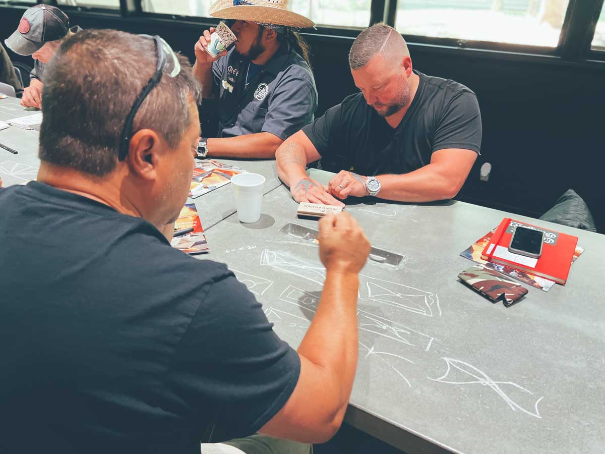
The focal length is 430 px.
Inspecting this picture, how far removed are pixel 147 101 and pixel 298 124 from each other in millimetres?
1553

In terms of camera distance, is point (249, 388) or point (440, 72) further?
point (440, 72)

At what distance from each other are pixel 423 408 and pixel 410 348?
0.48 feet

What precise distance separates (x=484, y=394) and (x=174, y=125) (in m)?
0.72

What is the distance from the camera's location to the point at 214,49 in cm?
217

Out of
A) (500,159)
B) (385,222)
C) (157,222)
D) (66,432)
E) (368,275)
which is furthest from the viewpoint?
(500,159)

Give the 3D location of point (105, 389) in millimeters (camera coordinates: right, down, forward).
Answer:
(-239, 196, 520)

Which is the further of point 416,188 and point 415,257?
point 416,188

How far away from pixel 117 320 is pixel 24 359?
110 millimetres

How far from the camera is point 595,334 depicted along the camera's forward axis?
926 mm

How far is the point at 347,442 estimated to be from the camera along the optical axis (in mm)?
1506

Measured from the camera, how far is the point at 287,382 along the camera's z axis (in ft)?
2.07

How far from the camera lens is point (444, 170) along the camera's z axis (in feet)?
5.17

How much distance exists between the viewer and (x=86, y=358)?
0.51 metres

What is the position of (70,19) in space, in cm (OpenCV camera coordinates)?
(-248, -222, 459)

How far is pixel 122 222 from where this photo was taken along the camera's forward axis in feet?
1.97

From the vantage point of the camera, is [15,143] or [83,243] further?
[15,143]

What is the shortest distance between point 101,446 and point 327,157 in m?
1.76

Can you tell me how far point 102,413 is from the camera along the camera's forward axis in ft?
1.73

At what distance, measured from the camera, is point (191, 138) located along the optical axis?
2.44ft

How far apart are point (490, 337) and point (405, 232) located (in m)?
0.49

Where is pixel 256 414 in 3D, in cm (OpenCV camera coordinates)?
(-6, 26, 60)

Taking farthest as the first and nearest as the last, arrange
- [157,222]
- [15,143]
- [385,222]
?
[15,143], [385,222], [157,222]
